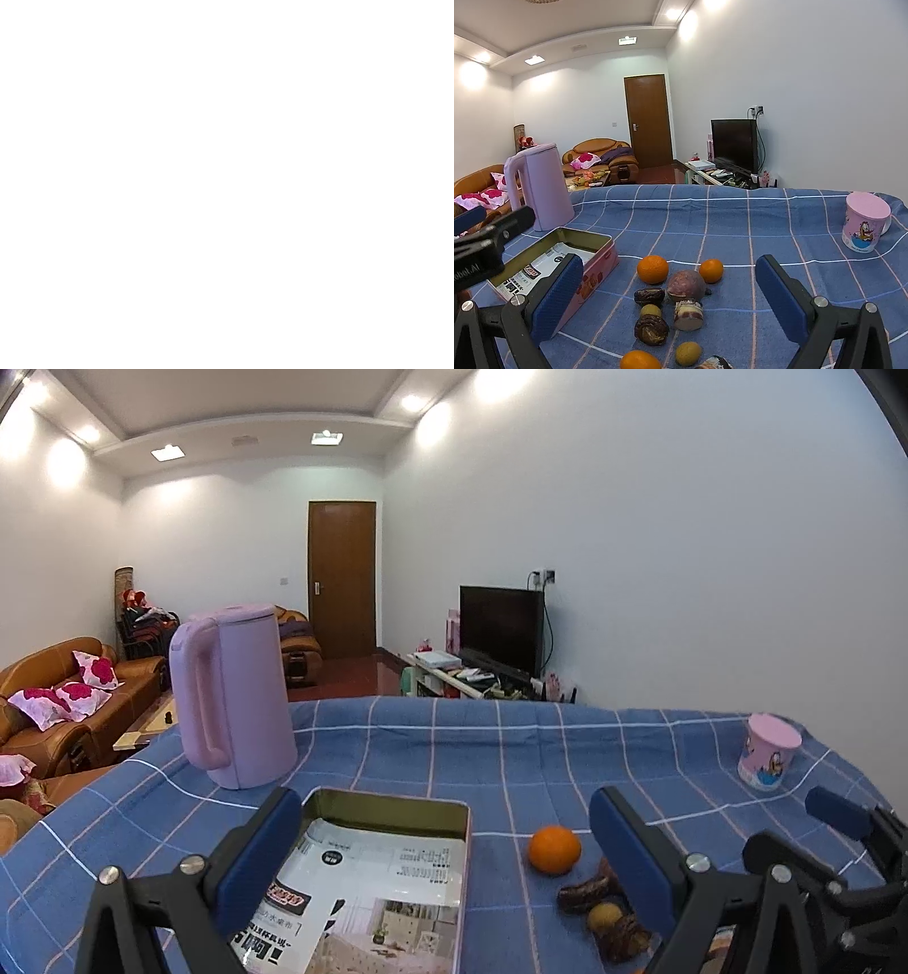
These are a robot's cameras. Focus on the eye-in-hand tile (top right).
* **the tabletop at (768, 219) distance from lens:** 39.9 cm
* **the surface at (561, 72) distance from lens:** 346.2 cm
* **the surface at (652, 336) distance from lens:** 16.9 cm
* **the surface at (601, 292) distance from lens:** 26.0 cm
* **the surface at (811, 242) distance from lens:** 32.7 cm
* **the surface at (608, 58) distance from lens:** 370.2 cm
